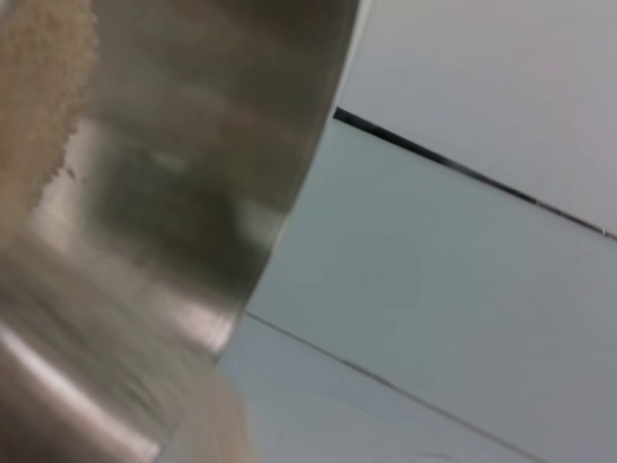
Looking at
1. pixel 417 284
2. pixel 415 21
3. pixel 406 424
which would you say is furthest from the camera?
pixel 415 21

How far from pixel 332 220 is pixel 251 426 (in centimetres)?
29.2

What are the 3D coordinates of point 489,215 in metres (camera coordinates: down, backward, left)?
(-0.023, -0.788, -0.234)

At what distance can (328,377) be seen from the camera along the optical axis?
1.727 ft

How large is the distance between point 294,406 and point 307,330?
85 mm

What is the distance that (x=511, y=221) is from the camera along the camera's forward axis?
0.791 m

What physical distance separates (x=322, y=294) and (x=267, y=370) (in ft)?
0.375

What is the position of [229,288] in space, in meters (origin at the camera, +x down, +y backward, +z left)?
(0.027, -0.278, 0.040)

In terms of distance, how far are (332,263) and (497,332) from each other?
0.190 m

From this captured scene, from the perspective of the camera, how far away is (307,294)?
59.7 cm

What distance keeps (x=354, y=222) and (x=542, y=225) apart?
0.918ft

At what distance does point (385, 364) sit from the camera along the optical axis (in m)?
0.553

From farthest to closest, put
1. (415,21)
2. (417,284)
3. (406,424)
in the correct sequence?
(415,21) → (417,284) → (406,424)

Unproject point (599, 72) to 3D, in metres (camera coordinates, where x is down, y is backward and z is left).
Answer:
(-0.195, -0.720, -0.347)

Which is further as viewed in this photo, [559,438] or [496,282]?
[496,282]

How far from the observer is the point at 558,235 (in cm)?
79.5

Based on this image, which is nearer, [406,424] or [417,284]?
[406,424]

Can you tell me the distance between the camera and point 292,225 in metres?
0.677

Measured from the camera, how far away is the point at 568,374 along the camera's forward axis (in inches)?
23.77

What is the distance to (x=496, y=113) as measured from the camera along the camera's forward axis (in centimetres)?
79.4

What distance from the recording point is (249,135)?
0.264 meters

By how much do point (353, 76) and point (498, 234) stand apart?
303mm

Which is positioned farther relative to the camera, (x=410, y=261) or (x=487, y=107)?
(x=487, y=107)
